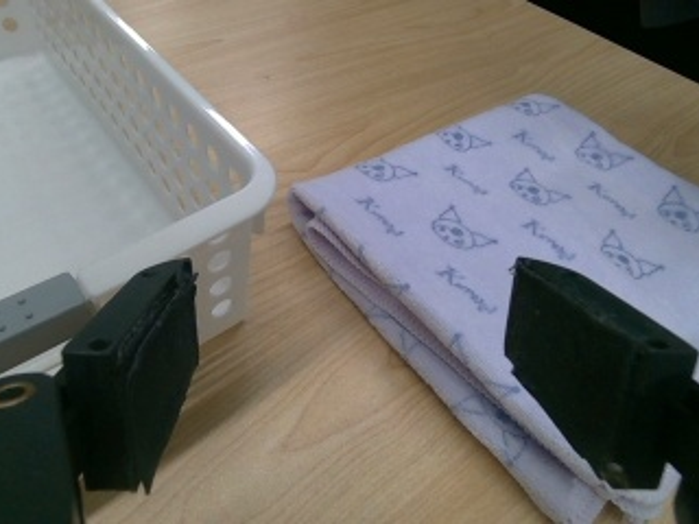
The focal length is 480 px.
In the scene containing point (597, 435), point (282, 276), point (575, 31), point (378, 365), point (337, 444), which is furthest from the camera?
point (575, 31)

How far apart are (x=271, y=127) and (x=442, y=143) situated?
0.346 ft

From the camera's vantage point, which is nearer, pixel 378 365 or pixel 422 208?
pixel 378 365

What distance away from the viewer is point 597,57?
1.385 ft

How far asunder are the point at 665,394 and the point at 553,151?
23.4 cm

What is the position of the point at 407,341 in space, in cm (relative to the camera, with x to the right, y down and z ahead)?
(2.4, 3.3, 20.1)

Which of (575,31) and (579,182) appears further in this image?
(575,31)

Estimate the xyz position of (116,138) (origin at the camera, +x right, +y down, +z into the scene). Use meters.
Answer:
(-0.130, -0.069, 0.253)

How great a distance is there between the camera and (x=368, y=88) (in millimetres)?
340

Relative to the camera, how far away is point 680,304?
21.9cm

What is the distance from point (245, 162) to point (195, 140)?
1.49 inches

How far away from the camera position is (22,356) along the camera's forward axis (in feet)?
0.343

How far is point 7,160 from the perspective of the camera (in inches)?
9.44

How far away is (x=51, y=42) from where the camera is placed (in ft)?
0.916

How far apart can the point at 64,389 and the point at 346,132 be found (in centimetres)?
26.3

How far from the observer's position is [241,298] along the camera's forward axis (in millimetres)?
187

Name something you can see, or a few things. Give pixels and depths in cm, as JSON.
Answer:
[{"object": "cloth", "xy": [540, 219], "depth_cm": 23.8}]

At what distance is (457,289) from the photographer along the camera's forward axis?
0.638 feet
